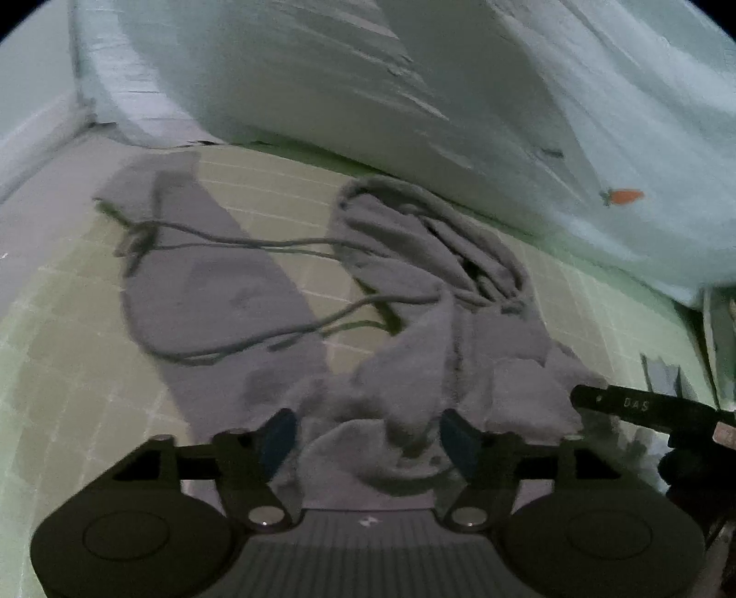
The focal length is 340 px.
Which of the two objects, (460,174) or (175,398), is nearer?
(175,398)

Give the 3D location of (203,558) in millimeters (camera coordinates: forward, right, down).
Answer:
(42, -28, 40)

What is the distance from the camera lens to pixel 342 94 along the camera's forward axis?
1.121 ft

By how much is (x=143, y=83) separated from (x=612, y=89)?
62.7cm

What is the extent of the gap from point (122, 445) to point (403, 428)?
17.4 centimetres

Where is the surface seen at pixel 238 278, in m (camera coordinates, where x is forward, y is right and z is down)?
(0.263, -0.106, -0.037)

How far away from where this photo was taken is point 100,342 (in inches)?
7.71

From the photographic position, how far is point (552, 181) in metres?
0.38

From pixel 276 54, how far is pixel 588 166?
410 mm

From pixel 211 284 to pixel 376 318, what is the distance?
13.7cm

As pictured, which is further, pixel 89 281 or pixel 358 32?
pixel 358 32

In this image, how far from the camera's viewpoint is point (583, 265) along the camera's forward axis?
0.44 meters

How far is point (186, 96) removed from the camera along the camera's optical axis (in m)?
0.35

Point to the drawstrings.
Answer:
(257,340)

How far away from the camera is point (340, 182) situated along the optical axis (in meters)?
0.38

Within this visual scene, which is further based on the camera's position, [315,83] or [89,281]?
[315,83]

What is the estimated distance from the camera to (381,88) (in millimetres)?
324

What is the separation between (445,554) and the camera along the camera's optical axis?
0.05 meters

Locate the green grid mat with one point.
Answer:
(55, 367)

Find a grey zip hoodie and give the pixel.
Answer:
(413,285)
